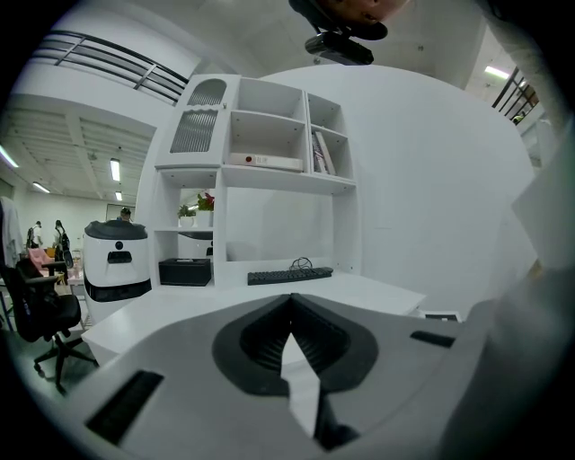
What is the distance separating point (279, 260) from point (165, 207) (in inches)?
25.43

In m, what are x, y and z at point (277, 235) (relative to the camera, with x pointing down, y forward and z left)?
(0.049, 1.191, 0.091)

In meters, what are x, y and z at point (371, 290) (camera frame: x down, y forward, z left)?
(0.242, 0.466, -0.336)

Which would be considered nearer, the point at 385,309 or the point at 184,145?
the point at 385,309

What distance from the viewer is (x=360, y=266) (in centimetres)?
66.8

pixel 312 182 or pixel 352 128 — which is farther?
pixel 352 128

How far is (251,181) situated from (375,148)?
942 millimetres

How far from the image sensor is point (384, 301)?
0.372m

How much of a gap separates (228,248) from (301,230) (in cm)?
90.8

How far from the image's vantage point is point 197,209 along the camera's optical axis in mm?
511

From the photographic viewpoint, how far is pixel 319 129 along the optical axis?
644mm

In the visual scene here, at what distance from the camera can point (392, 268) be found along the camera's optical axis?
753 millimetres

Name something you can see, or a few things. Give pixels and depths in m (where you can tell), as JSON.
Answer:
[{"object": "white machine", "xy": [116, 261]}, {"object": "keyboard", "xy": [289, 275], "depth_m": 0.664}, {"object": "office chair", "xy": [40, 315]}]

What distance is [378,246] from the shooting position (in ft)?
2.658

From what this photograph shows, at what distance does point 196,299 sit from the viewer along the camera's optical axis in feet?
1.320

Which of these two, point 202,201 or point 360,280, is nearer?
point 202,201

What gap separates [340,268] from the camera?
81.3 cm

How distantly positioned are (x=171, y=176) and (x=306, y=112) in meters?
0.768
